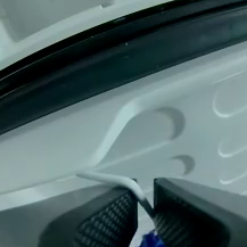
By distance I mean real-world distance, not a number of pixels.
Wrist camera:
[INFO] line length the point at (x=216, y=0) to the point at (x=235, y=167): 206 millimeters
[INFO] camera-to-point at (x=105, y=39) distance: 102 millimeters
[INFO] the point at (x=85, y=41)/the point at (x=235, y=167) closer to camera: the point at (x=85, y=41)
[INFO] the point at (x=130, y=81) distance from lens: 116 millimeters
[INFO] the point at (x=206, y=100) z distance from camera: 138 millimeters
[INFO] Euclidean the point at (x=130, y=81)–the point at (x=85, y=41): 40 millimeters
